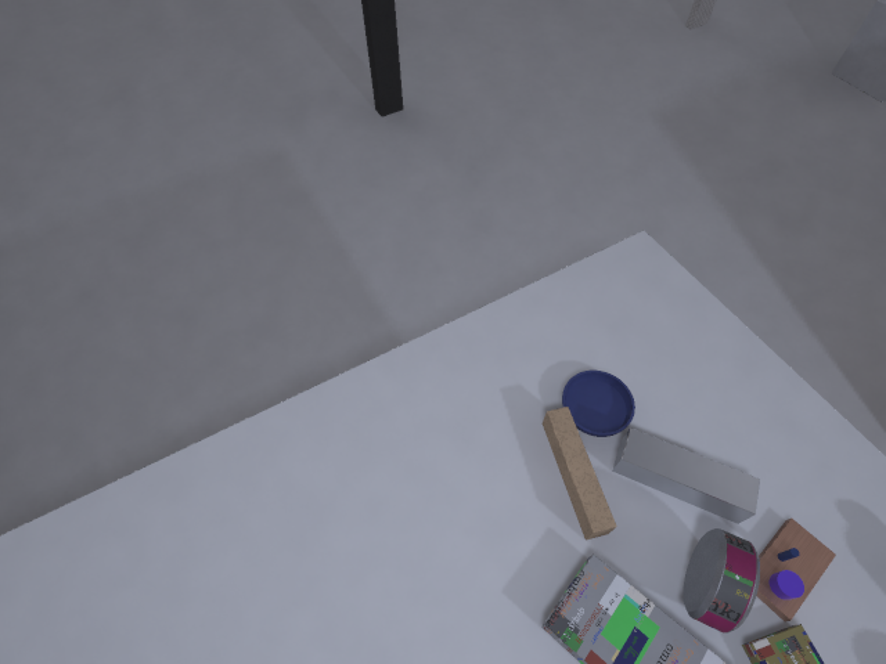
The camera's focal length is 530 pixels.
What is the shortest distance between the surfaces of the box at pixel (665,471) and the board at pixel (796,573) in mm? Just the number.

31

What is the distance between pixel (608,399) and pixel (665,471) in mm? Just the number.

111

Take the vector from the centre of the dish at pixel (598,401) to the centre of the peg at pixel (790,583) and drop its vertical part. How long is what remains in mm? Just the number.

247

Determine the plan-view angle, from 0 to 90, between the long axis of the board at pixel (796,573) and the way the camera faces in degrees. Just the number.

50

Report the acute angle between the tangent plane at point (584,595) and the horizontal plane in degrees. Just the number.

0

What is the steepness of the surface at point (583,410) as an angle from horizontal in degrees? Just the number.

0

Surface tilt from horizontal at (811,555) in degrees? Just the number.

0

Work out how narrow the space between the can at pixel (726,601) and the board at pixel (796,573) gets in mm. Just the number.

16

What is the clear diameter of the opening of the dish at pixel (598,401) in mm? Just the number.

78

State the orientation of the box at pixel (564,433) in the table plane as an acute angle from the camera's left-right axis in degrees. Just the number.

76

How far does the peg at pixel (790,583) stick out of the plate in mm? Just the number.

16

